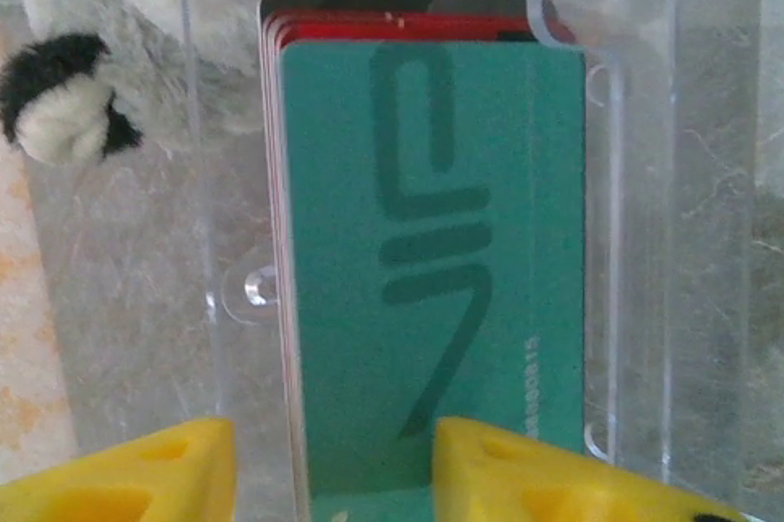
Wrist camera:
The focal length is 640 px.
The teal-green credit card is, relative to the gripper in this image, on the right.
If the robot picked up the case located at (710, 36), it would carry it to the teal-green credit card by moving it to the left in the frame.
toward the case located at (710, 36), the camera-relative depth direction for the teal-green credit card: farther
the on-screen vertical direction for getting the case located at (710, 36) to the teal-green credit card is down
